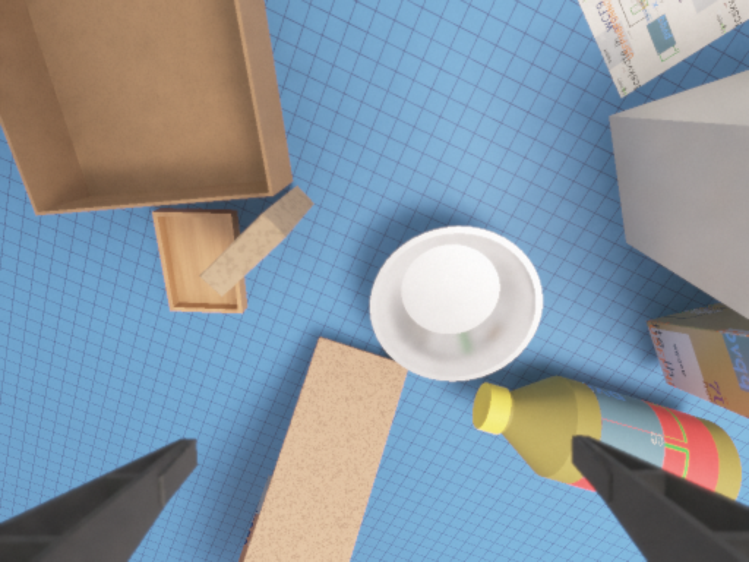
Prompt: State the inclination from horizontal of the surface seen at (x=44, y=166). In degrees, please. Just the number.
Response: 90

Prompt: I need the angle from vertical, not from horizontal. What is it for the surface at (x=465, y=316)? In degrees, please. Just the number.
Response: 90

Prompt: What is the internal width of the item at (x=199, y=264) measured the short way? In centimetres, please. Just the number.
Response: 4

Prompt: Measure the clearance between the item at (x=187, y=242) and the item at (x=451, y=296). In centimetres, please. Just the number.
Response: 9

